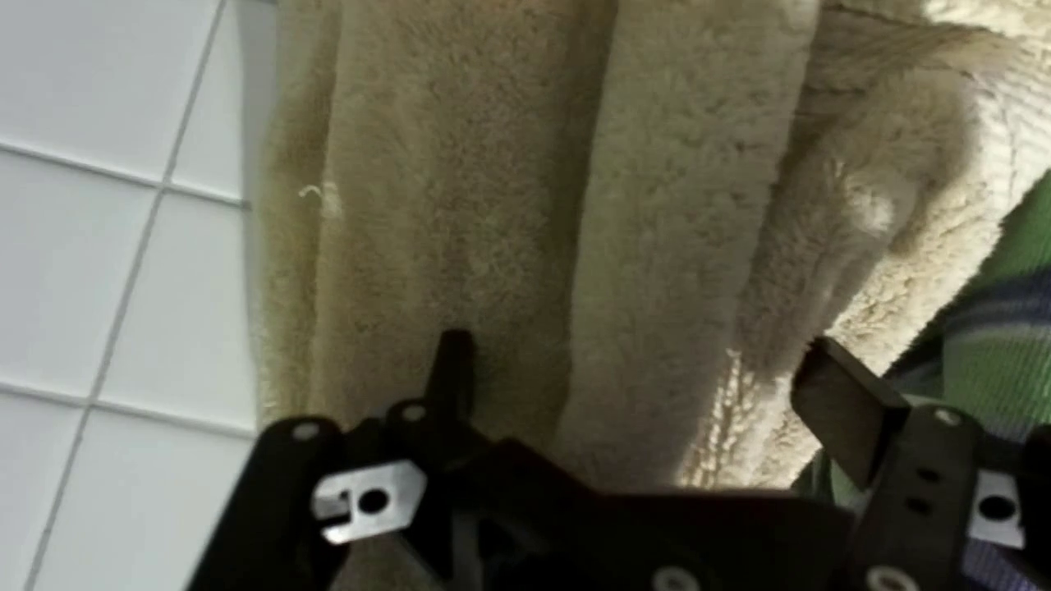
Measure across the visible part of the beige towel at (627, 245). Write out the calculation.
Physical span ~ 18.3 cm
Edges: (255, 245), (993, 245)
Span in pixels = 993 - 255 = 738 px
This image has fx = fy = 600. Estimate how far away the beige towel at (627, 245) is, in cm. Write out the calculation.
Distance = focal length * physical span / span in pixels = 600 * 18.3 / 738 = 14.9 cm
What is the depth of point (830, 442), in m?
0.144
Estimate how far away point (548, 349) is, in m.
0.149
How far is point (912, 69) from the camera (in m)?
0.119
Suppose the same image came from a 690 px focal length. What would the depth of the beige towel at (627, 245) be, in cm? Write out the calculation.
Distance = focal length * physical span / span in pixels = 690 * 18.3 / 738 = 17.1 cm
